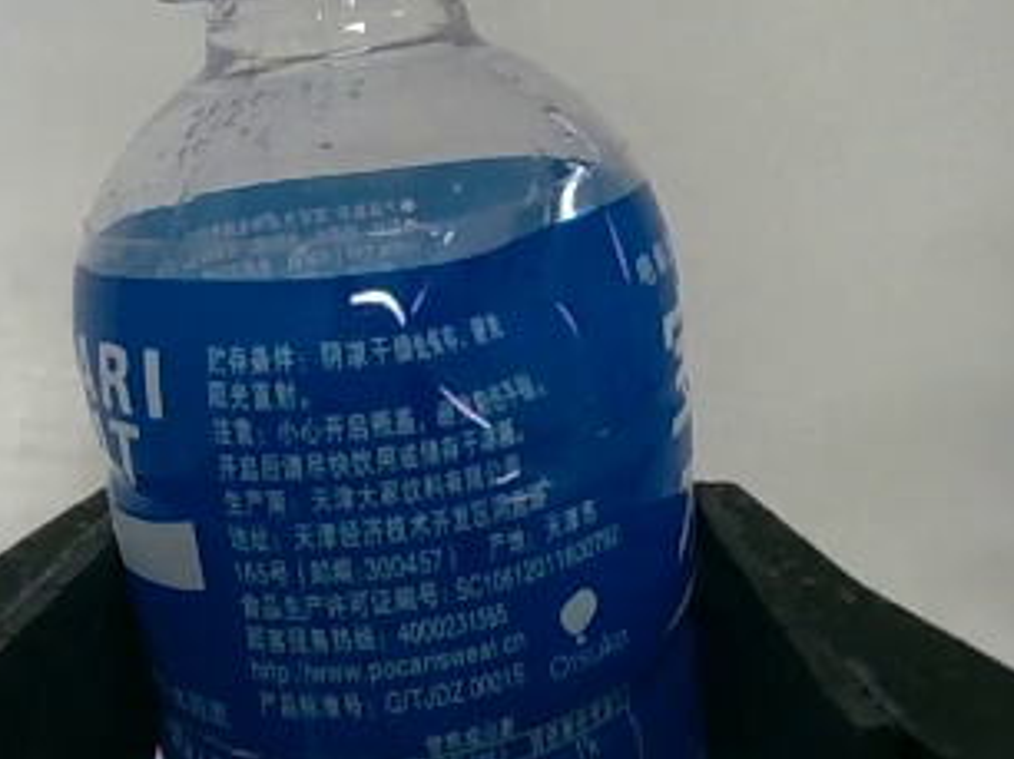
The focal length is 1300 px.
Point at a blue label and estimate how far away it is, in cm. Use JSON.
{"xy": [399, 472], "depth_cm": 10.1}
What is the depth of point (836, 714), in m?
0.084
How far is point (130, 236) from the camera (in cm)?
10.8
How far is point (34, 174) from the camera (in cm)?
30.2
